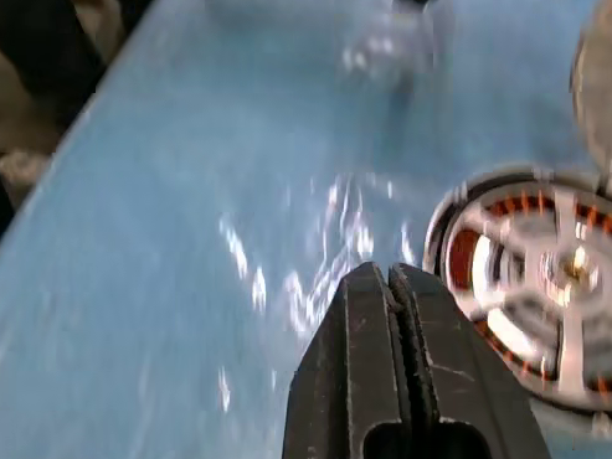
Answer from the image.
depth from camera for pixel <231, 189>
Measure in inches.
8.6 in

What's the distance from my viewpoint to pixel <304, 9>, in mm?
306 mm

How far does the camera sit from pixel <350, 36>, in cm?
28.9 cm

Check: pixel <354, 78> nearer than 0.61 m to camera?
yep

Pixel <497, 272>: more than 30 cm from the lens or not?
nope

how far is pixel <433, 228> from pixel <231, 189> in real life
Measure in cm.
9.4 cm

